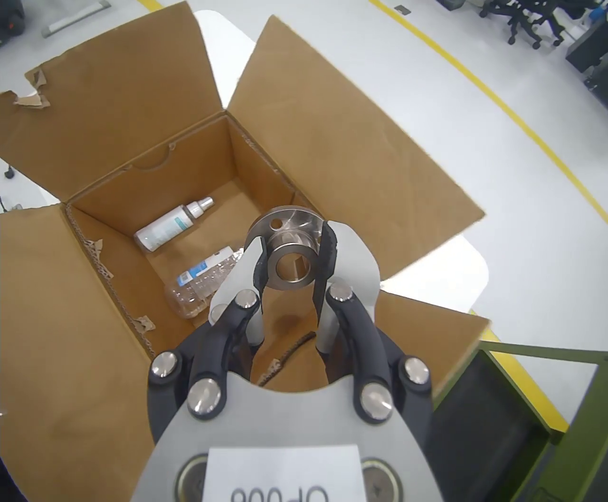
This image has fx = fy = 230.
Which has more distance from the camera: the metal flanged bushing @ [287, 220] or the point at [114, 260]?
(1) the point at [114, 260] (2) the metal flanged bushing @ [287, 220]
1

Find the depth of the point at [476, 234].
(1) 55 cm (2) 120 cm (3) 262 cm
2

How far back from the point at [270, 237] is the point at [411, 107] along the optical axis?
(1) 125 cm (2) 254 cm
1

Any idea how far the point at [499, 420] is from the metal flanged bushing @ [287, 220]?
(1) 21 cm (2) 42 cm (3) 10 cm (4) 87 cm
4

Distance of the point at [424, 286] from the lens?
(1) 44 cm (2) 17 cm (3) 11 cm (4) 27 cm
1

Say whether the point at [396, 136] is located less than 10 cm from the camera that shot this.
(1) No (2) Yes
1

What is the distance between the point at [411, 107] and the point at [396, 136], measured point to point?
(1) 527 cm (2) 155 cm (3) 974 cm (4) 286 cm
2

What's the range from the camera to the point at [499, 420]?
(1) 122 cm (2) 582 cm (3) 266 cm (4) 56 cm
4

